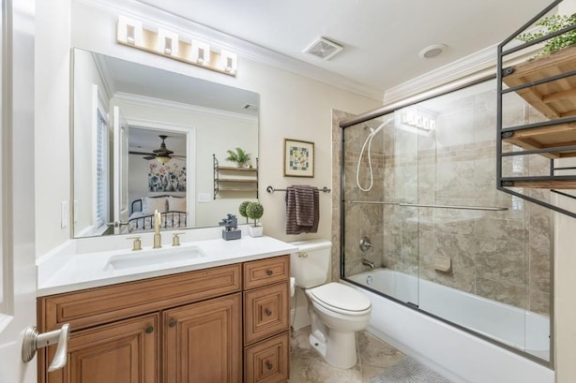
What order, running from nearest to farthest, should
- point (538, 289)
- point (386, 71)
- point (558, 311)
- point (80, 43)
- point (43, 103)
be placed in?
point (558, 311)
point (43, 103)
point (80, 43)
point (538, 289)
point (386, 71)

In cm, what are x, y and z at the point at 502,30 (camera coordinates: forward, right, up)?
(164, 149, 112)

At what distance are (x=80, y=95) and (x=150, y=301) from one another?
1.21 meters

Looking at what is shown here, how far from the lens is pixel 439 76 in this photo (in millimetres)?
2201

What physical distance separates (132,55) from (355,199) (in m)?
2.16

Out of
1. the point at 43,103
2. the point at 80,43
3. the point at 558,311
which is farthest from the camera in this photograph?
the point at 80,43

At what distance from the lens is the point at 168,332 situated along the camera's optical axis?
1.10 metres

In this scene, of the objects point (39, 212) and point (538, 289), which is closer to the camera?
point (39, 212)

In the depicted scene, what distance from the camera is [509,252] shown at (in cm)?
187

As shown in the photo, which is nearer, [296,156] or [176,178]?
[176,178]

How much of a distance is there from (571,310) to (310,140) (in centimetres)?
185

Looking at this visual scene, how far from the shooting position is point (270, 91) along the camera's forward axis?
2.02 meters

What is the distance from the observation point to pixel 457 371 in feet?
4.92

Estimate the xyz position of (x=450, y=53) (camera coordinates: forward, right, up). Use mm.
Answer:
(1936, 1327, 1121)

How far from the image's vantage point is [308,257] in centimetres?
193

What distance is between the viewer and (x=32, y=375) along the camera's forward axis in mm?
519

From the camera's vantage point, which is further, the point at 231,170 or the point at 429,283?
the point at 429,283

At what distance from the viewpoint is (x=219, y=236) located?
1778 mm

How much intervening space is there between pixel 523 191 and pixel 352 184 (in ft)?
4.33

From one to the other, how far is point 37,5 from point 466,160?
2888 millimetres

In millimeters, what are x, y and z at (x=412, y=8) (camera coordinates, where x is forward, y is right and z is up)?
(1489, 776, 1138)

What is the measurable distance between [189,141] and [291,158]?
826 mm

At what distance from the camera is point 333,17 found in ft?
5.19
